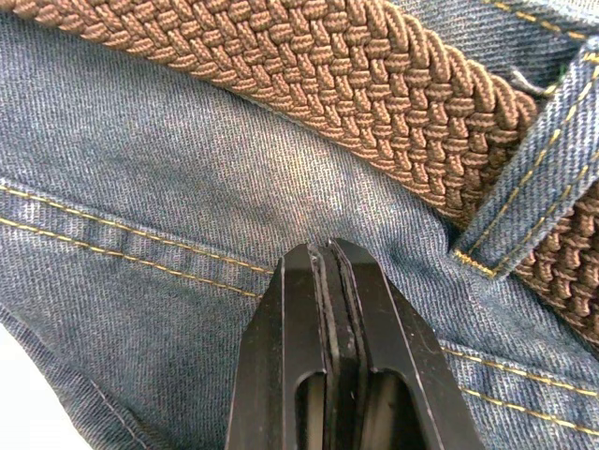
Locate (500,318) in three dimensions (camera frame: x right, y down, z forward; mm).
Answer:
(51, 24, 92)

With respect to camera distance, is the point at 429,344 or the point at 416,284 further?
the point at 416,284

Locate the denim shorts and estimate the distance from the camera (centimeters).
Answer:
(141, 179), 10.0 centimeters

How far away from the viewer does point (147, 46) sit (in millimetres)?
89

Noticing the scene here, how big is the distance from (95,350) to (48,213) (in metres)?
0.038

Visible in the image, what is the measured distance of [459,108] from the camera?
0.083 meters

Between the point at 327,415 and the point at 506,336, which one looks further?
the point at 506,336

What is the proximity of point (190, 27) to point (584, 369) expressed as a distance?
12.5cm

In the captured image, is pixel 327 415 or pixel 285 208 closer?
pixel 327 415

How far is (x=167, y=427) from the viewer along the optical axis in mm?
93

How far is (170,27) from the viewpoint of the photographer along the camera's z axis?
87mm

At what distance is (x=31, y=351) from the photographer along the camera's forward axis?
0.304 ft

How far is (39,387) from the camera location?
0.297ft

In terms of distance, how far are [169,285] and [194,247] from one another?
0.47 inches

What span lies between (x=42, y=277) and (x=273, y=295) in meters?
0.067

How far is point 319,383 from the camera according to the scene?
2.22 inches

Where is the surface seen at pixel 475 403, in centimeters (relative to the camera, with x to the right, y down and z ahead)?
(4.3, 4.4, 8.7)

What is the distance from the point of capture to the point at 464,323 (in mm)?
92
